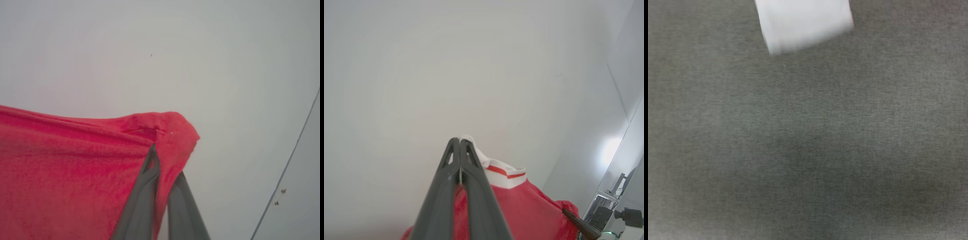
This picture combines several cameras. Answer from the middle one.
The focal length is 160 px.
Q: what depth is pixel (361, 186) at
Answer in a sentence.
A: Looking through the camera, pixel (361, 186) is about 239 millimeters away.
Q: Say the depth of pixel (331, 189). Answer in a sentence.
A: The range from the camera to pixel (331, 189) is 215 millimeters.
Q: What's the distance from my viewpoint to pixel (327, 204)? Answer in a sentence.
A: Pixel (327, 204) appears at a camera distance of 218 millimeters.
